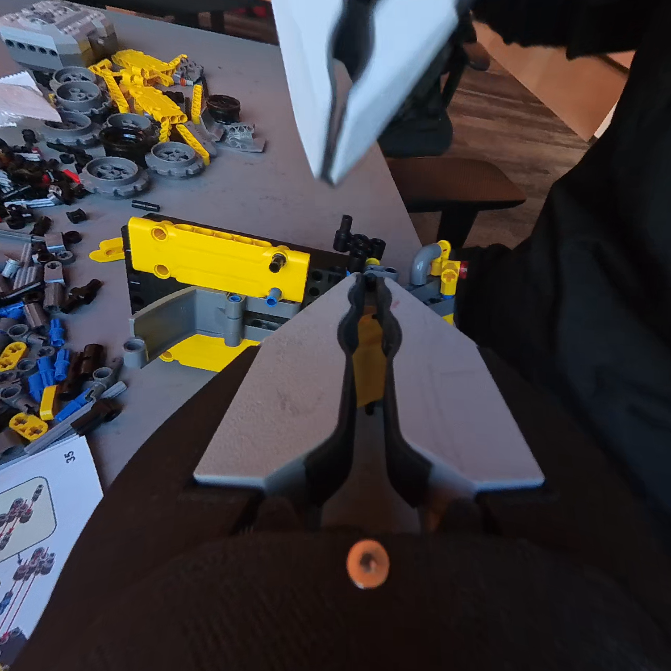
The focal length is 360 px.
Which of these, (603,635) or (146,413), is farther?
(146,413)

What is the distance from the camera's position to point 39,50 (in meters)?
0.329

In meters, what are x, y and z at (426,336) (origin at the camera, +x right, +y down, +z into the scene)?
(0.026, 0.000, 0.097)

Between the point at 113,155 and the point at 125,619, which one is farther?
the point at 113,155

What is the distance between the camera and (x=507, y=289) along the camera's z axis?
30.9 cm

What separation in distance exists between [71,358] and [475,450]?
0.190m

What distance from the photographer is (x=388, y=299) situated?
0.378 feet

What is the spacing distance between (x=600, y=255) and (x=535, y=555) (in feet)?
0.794

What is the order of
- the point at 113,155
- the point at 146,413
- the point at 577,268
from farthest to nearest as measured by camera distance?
1. the point at 113,155
2. the point at 577,268
3. the point at 146,413

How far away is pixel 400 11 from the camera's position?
3.98 inches

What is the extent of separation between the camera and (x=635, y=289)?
200mm

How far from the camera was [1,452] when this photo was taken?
0.507ft

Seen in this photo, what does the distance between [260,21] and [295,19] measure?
0.579 metres

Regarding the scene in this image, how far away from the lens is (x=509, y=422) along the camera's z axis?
0.073 meters

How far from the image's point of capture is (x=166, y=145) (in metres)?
0.289

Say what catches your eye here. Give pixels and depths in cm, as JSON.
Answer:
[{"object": "grey worktop", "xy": [240, 205], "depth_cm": 27.9}]

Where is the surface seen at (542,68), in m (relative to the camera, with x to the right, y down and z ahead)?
(1.917, -2.469, 2.960)

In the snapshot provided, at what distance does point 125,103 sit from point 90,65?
9.5cm
